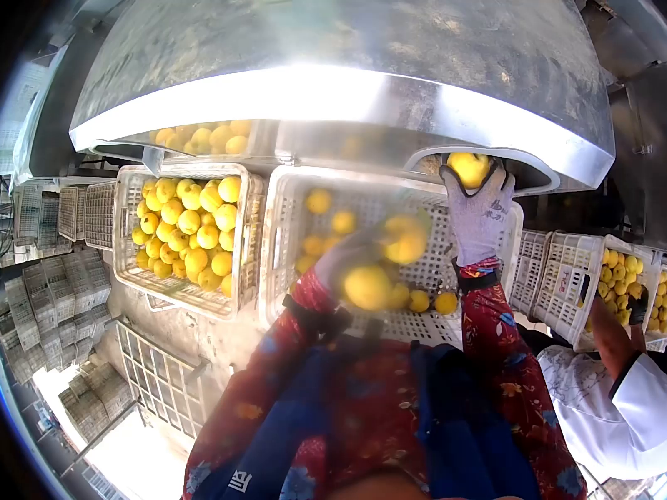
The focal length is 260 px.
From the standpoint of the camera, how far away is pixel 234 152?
56.4 centimetres

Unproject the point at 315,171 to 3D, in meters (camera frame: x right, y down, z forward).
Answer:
(-0.039, -0.156, 0.491)

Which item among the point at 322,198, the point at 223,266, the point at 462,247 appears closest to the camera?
the point at 462,247

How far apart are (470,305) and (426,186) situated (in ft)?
0.79

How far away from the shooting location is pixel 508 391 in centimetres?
23.0

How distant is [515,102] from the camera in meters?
0.15

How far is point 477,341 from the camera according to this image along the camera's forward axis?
307mm

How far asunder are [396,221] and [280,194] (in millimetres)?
293

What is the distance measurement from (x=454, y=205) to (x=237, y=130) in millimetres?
562

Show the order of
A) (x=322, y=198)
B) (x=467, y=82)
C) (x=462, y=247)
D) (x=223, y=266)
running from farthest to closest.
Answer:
(x=322, y=198)
(x=223, y=266)
(x=462, y=247)
(x=467, y=82)

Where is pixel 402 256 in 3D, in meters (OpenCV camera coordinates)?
(0.091, 0.008, 0.332)

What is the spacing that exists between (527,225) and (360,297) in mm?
1093

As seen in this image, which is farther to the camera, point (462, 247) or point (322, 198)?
point (322, 198)

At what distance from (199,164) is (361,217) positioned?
471 millimetres

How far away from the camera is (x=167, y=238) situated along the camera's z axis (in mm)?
634

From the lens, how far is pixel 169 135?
1.963ft

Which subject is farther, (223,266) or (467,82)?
(223,266)

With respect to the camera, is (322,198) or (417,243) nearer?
(417,243)

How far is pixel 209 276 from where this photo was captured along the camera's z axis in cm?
66.4

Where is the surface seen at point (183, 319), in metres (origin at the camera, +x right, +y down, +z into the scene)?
(-1.323, 0.587, 1.888)

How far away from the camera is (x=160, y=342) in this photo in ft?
6.37

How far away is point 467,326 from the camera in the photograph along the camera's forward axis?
1.082 ft

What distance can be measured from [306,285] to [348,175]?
0.24m
